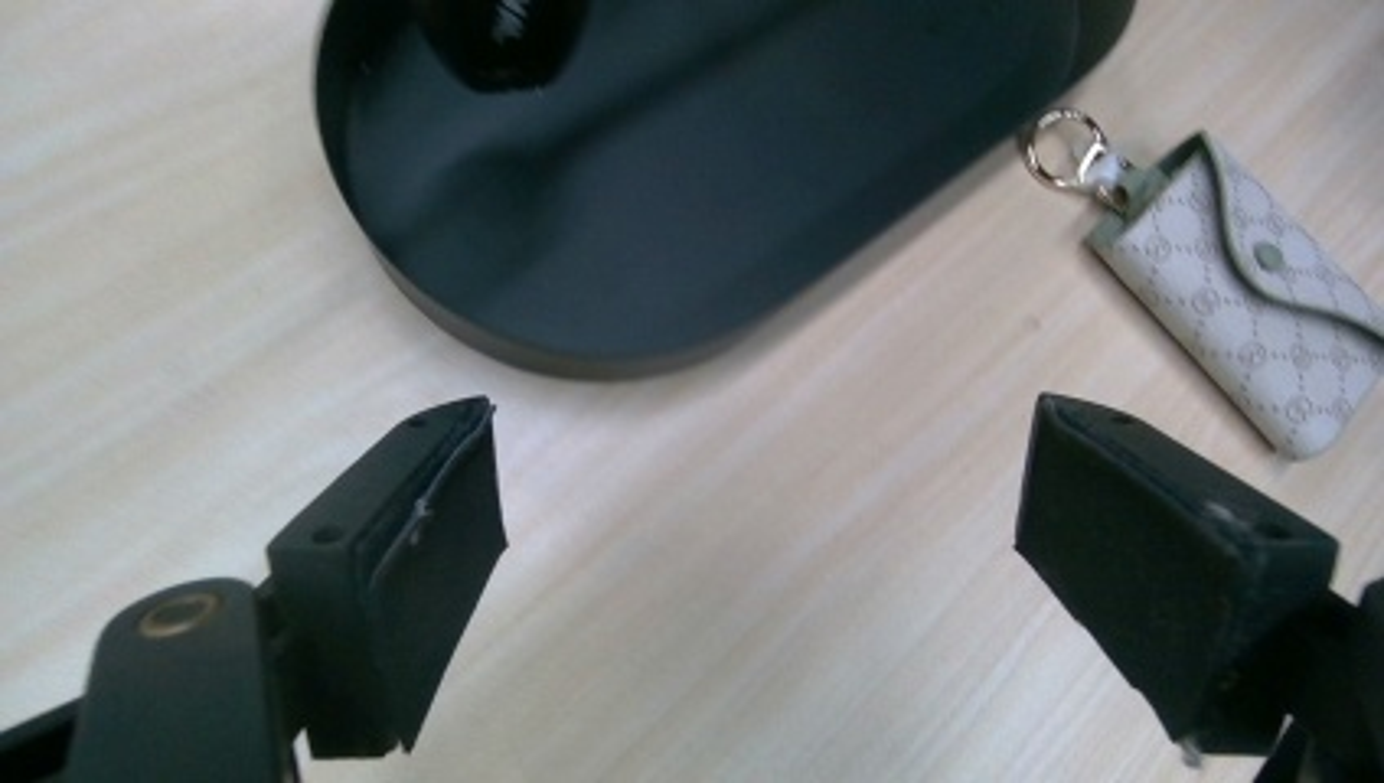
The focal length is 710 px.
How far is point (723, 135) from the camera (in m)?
0.233
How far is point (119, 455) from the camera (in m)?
0.177
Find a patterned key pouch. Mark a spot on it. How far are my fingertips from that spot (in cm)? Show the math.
Where the fingertips would meet: at (756, 432), depth ~ 11.2 cm
Patterned key pouch: at (1271, 318), depth ~ 23.7 cm
Forward = object depth - fingertip depth = 23.7 - 11.2 = 12.5 cm
Right of the fingertips ~ 18.6 cm
Down from the fingertips ~ -3.1 cm
Straight-line distance = sqrt(forward**2 + right**2 + down**2) = sqrt(12.5**2 + 18.6**2 + (-3.1)**2) = 22.6 cm
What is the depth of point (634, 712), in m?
0.189
